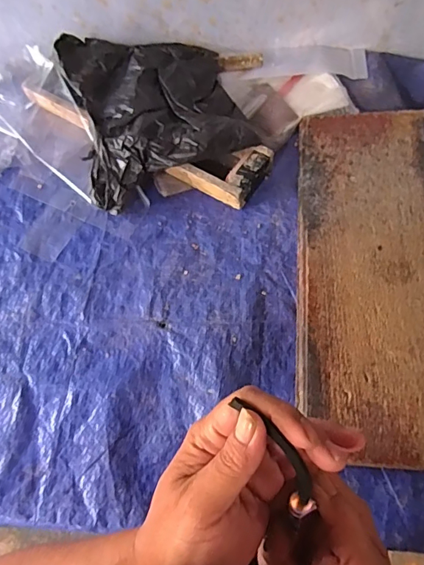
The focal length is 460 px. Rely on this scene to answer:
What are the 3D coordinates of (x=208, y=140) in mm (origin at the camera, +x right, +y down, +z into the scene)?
(-4, -195, 642)

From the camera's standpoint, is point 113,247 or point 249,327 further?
point 113,247

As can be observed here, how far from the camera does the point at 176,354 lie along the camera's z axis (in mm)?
576

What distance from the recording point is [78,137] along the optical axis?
2.385 feet

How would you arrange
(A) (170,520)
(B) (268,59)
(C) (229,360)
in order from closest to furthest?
(A) (170,520) → (C) (229,360) → (B) (268,59)

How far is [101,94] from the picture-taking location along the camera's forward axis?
2.408ft

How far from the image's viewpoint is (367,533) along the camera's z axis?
0.287 meters

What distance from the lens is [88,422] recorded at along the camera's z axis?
55.1 centimetres

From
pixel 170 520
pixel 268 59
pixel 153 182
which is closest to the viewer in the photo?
pixel 170 520

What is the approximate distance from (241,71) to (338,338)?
486 mm

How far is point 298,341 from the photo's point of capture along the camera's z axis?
549 millimetres

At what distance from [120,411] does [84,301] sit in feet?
0.523

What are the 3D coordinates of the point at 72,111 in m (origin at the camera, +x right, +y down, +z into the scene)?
(-0.215, -0.266, 0.735)

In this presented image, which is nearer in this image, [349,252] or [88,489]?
[88,489]

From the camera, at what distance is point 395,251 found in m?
0.573

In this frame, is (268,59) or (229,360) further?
(268,59)

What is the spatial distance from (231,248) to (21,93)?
473 mm

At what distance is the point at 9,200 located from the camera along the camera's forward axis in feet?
2.344

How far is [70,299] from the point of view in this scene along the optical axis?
629mm

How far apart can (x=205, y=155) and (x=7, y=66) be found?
1.415 feet

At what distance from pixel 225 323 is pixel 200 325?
0.031m

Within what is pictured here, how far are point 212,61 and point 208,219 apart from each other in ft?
0.962

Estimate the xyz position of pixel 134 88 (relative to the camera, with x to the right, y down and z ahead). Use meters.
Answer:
(-0.117, -0.295, 0.717)
